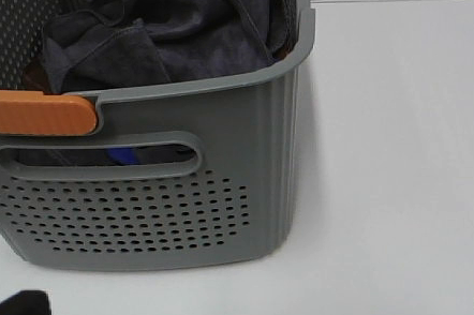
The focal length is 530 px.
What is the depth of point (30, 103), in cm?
27.3
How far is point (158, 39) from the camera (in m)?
0.511
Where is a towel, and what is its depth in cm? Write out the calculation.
Position in the image: (165, 18)
Opposite edges: (46, 27), (276, 9)
Size in the image = √((276 - 46)² + (27 - 9)²) = 231 px
Physical size ≈ 23.1 cm
Distance from the camera = focal length · physical size / size in the image = 530 · 23.1 / 231 = 53.0 cm
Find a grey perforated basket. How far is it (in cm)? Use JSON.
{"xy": [150, 216], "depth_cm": 36.5}
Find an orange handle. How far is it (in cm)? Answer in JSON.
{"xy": [11, 114], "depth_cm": 27.9}
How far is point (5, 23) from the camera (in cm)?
47.2
